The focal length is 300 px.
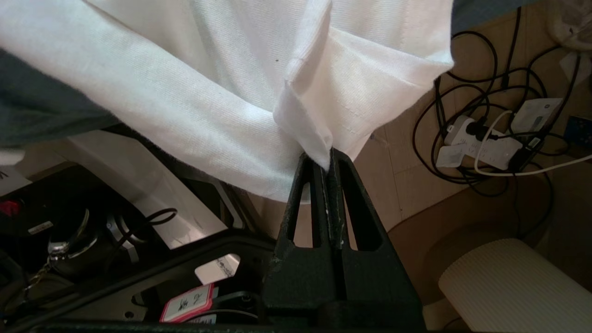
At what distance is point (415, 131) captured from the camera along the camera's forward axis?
2.655 feet

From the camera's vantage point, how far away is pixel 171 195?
1.452ft

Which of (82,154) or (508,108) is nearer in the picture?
(82,154)

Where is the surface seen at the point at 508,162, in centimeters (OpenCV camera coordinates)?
(60.7, -1.5, 84.8)

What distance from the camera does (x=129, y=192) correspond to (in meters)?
0.417

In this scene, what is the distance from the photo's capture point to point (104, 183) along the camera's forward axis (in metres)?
0.408

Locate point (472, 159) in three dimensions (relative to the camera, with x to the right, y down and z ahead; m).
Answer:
(0.503, -0.024, 0.846)

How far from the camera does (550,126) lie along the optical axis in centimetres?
81.7

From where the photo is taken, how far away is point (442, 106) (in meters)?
0.773

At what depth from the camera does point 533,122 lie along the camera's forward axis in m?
0.806

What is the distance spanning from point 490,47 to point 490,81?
0.271ft

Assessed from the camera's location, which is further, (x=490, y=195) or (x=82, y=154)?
(x=490, y=195)

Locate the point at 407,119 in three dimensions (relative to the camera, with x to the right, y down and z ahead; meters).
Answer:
(0.297, -0.130, 0.798)

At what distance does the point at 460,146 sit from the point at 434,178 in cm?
12.0

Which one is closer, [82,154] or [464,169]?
[82,154]

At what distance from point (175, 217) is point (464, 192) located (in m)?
0.819

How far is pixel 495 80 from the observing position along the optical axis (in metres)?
0.757

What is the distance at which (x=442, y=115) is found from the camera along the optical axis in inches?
30.87

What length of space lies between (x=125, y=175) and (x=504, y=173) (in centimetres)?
94.9

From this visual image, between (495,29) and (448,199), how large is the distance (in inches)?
18.52

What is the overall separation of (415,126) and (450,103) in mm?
103
